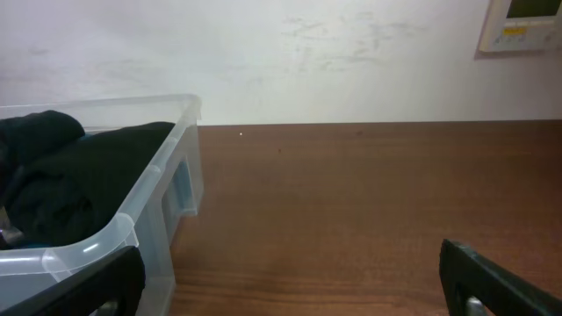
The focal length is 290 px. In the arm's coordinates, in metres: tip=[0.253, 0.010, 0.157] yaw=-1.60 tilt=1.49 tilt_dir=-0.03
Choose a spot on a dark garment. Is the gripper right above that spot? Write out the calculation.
Dark garment: pixel (68, 190)
Where the gripper would land: below the picture
Error right in the picture ≈ -0.148 m
Error up in the picture ≈ 0.094 m
Picture right, in the arm's axes = (cos(yaw), sin(yaw)) = (cos(-1.60), sin(-1.60)) = (-0.029, -1.000)
Picture up, in the arm's axes = (-sin(yaw), cos(yaw)) = (1.000, -0.029)
Move = error right × picture right + error up × picture up = -0.148 × (-0.029, -1.000) + 0.094 × (1.000, -0.029) = (0.098, 0.145) m
Goal = tip + move = (0.253, 0.010) + (0.098, 0.145) = (0.351, 0.155) m
Length of the move = √(0.098² + 0.145²) = 0.175 m
Lined up (within 0.02 m)? 0.175 ≥ 0.02, so no
